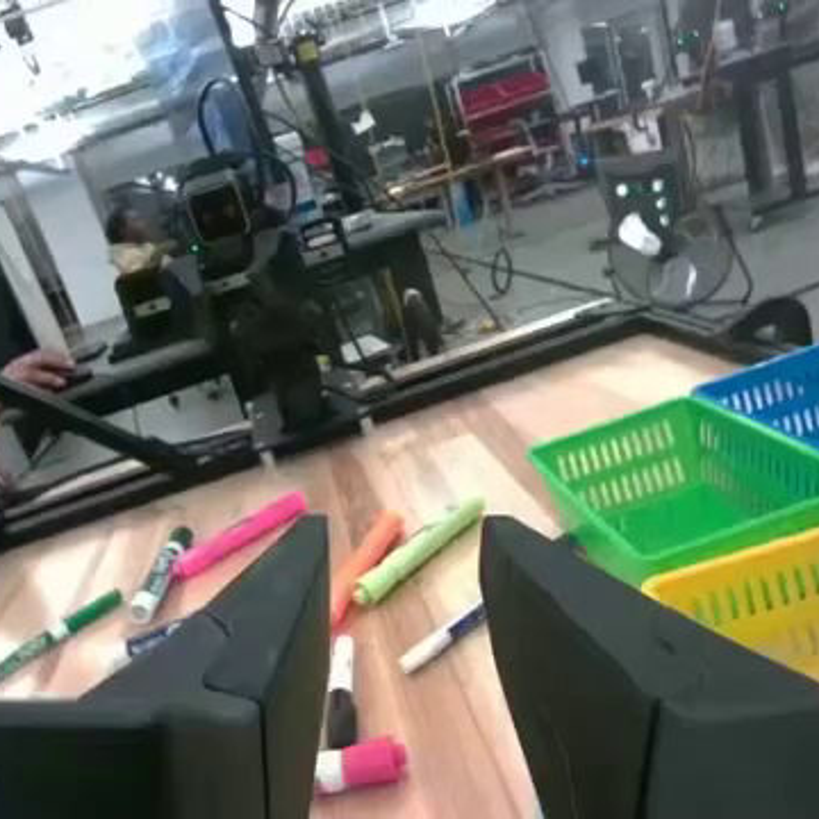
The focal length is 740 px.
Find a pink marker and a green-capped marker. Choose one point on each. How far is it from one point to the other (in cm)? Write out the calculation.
Pink marker: at (212, 544), depth ≈ 58.8 cm
Green-capped marker: at (410, 556), depth ≈ 47.5 cm
Gap across the image ≈ 14.6 cm
Depth gap = 58.8 − 47.5 = 11.3 cm
Distance = √(gap across the image² + depth gap²) = √(14.6² + 11.3²) = 18.5 cm
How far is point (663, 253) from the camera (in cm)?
332.4
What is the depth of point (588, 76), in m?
3.928
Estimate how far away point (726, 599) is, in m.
0.301
